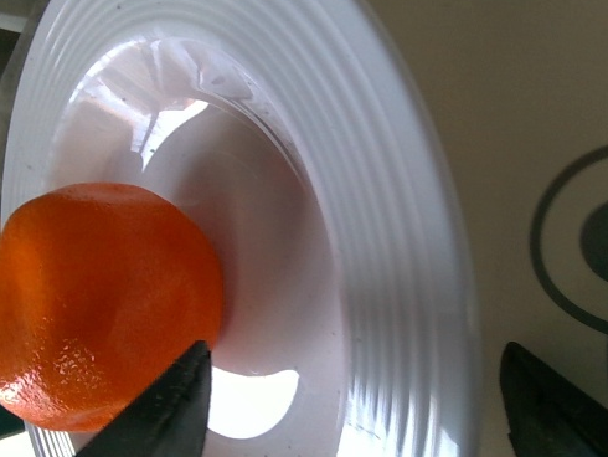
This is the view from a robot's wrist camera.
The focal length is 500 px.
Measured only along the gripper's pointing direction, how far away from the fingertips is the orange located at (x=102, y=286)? 2.6 centimetres
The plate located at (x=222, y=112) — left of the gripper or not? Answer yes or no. yes
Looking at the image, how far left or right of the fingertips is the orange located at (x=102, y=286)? left by 6.1 centimetres
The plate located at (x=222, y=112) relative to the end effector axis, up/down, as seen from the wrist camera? up by 3.0 centimetres
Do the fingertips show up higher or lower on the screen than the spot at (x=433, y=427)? higher
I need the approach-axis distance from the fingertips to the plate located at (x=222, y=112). 7.3 centimetres
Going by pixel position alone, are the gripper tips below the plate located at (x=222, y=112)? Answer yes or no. yes
